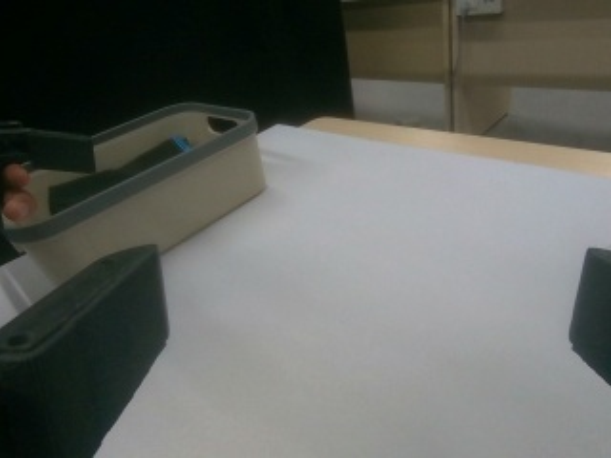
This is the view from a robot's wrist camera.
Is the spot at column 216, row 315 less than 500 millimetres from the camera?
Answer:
Yep.
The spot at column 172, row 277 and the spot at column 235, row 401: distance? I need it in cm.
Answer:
17 centimetres
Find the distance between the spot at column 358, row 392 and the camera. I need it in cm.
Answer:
25 centimetres, roughly.
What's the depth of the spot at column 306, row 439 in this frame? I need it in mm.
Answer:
About 236 millimetres.
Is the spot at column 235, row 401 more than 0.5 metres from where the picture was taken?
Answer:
Nope.
